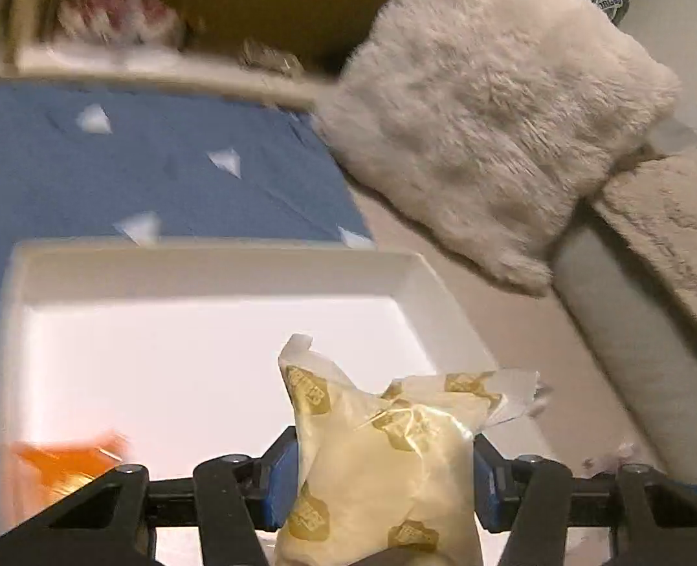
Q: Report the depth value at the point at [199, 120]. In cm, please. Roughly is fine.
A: 51 cm.
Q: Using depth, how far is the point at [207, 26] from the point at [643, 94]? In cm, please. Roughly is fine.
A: 68 cm.
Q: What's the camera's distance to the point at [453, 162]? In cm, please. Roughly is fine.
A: 51 cm.
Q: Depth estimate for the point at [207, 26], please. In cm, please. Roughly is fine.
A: 72 cm.
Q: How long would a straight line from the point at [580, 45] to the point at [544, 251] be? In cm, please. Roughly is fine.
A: 26 cm.
